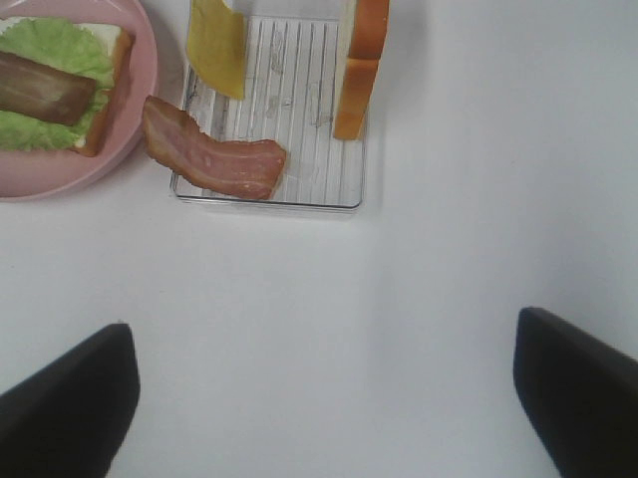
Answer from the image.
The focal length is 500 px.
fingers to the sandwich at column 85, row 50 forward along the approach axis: 32 cm.
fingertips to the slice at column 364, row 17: 3 cm to the right, 8 cm up, 19 cm forward.
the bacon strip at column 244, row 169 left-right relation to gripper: Left.
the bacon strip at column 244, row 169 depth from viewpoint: 38 cm.
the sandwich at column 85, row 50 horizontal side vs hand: Left.
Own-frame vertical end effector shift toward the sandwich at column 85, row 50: Up.
